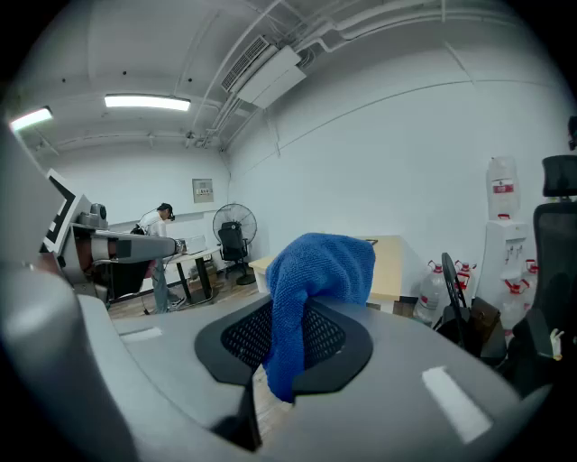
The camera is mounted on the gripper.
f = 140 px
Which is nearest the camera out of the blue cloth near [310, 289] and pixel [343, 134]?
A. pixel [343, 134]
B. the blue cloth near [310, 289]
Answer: B.
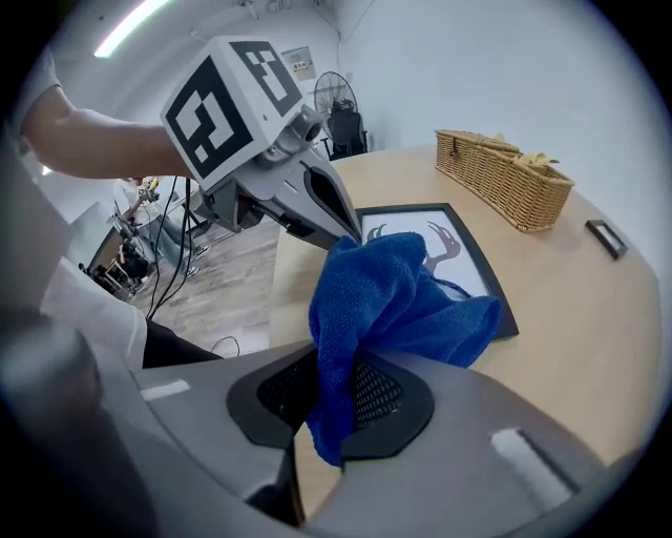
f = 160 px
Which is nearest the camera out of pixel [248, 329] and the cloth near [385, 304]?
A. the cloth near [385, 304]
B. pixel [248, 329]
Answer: A.
